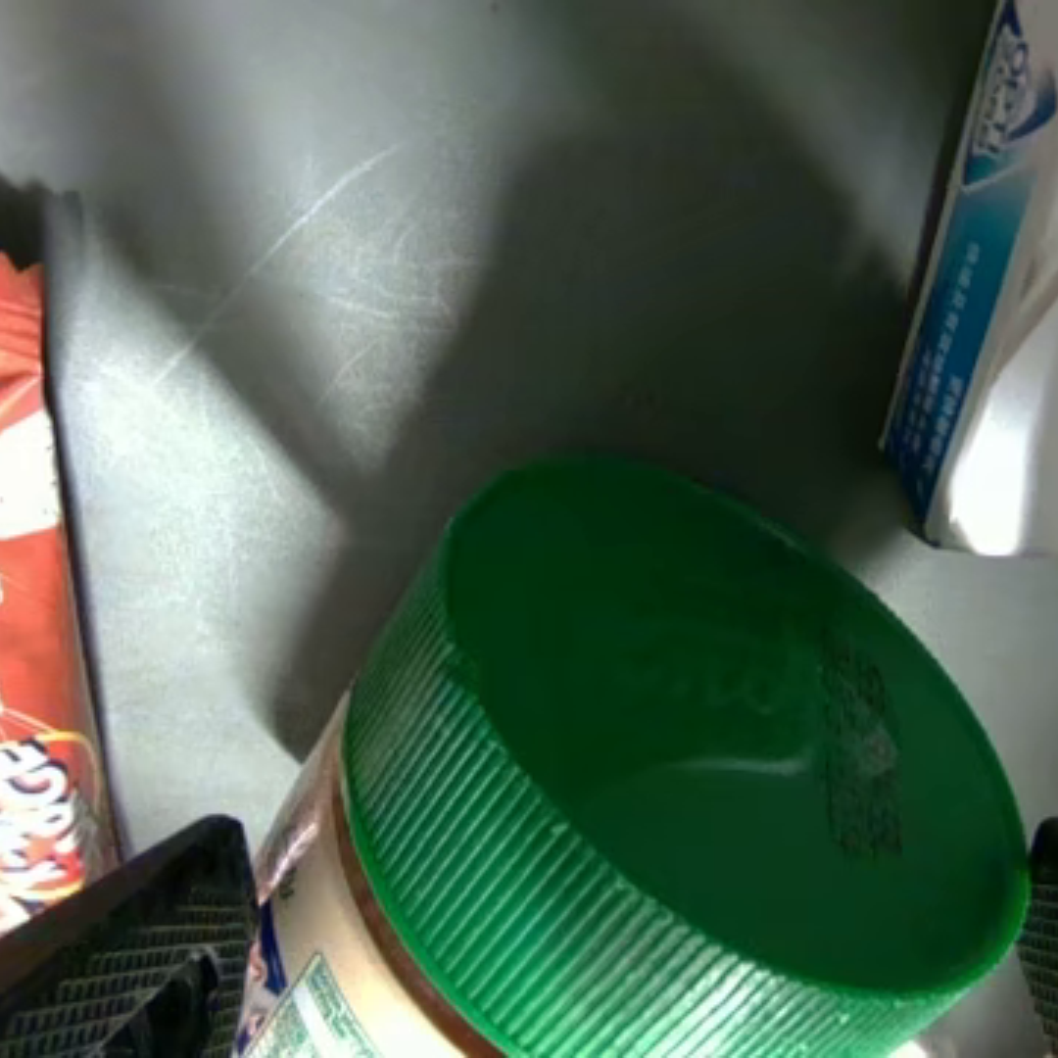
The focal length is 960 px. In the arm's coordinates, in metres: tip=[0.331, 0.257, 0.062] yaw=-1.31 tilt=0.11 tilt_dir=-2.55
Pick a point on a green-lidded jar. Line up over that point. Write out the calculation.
Green-lidded jar: pixel (665, 768)
Going straight down, the gripper lands at: (610, 612)
Gap right in the picture ≈ 0.003 m
Gap up in the picture ≈ 0.021 m, after correcting for the viewing angle (in raw pixels, the point is below the landing spot)
Picture right, in the arm's axes = (cos(yaw), sin(yaw)) = (cos(-1.31), sin(-1.31)) = (0.258, -0.966)
Picture up, in the arm's axes = (-sin(yaw), cos(yaw)) = (0.966, 0.258)
Move = gap right · picture right + gap up · picture up = 0.003 · (0.258, -0.966) + 0.021 · (0.966, 0.258) = (0.021, 0.003) m
New position = tip + move = (0.331, 0.257) + (0.021, 0.003) = (0.352, 0.260) m
Length of the move = √(0.021² + 0.003²) = 0.021 m
Lined up already (within 0.02 m)? 0.021 ≥ 0.02, so no
